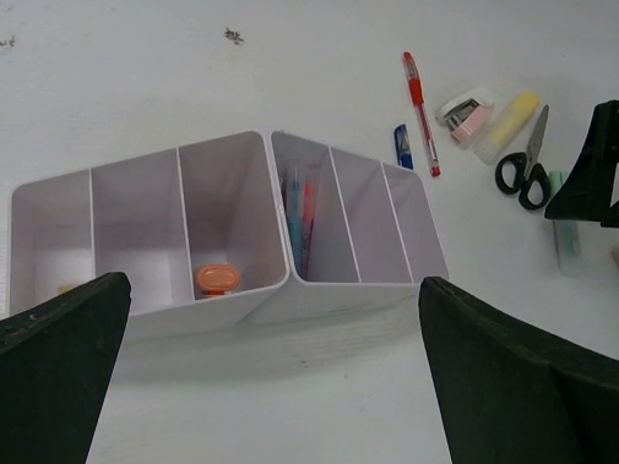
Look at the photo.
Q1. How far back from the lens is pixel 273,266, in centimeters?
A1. About 26.4 centimeters

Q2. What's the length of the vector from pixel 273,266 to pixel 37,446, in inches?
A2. About 6.9 inches

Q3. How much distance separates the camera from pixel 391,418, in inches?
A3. About 14.8 inches

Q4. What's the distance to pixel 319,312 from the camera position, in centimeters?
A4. About 36.5 centimeters

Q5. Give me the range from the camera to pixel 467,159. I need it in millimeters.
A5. About 502 millimeters

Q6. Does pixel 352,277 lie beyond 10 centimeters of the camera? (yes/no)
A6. Yes

